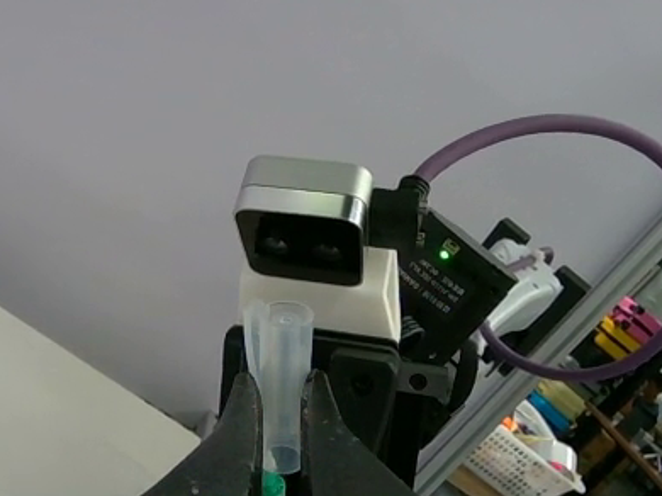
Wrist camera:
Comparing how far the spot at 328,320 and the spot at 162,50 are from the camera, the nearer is the spot at 328,320.
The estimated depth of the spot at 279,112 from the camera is 77.1 centimeters.
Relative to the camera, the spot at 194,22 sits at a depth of 74.1 centimeters.
